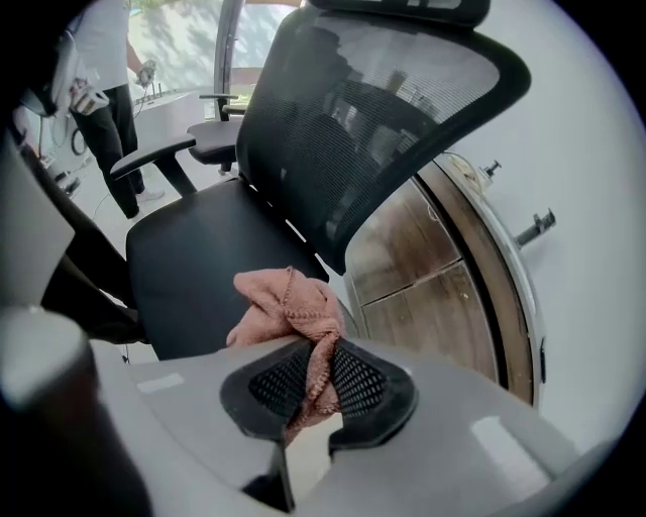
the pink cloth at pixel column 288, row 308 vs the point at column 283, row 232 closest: pink cloth at pixel column 288, row 308
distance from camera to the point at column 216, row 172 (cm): 101.9
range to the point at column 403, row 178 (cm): 18.4
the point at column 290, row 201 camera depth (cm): 32.4
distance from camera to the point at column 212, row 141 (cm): 49.5
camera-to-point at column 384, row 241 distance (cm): 49.3
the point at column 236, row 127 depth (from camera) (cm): 64.1
